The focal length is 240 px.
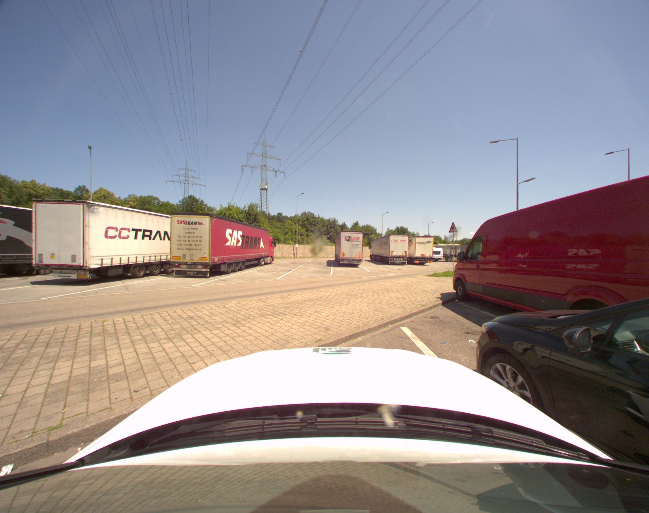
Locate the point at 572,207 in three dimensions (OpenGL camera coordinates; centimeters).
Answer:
(411, 80, -410)

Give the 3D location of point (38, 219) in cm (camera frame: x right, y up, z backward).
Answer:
(-1365, 163, -1139)

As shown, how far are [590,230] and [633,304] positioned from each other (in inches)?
128

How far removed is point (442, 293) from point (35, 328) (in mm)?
10484

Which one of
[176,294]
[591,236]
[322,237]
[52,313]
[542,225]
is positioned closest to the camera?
[591,236]

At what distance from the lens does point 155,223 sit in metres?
15.8

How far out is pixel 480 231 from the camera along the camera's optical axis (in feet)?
22.9

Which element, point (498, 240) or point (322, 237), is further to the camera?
point (322, 237)

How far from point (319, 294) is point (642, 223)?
7157 millimetres

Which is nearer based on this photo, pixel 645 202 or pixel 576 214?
pixel 645 202

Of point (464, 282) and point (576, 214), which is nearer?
point (576, 214)

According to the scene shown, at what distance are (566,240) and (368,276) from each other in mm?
13415

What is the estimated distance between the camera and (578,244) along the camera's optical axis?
155 inches

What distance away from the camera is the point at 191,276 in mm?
16075

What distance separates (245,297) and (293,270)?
42.8 ft

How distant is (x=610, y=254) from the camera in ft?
11.3

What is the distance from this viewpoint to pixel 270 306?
6.57m

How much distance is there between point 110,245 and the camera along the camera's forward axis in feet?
41.3

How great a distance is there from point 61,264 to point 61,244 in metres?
0.97

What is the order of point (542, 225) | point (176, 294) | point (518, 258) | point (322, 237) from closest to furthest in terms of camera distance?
point (542, 225)
point (518, 258)
point (176, 294)
point (322, 237)

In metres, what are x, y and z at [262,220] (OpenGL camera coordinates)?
(-12.42, 6.42, -45.48)

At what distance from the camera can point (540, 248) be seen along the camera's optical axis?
15.4 feet

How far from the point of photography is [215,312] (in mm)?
5782
